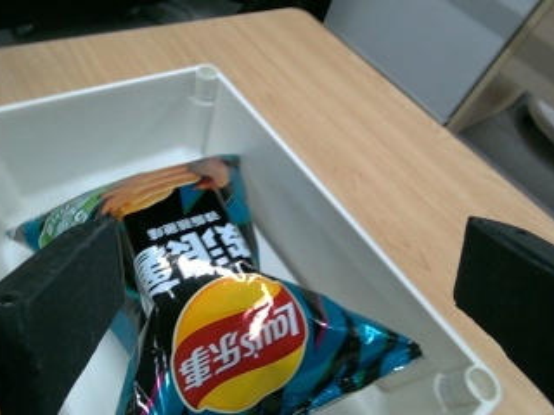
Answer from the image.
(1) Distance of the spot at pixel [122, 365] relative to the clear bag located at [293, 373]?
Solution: I don't see the clear bag anywhere in the frame.
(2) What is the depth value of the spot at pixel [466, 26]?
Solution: 122.9 centimetres
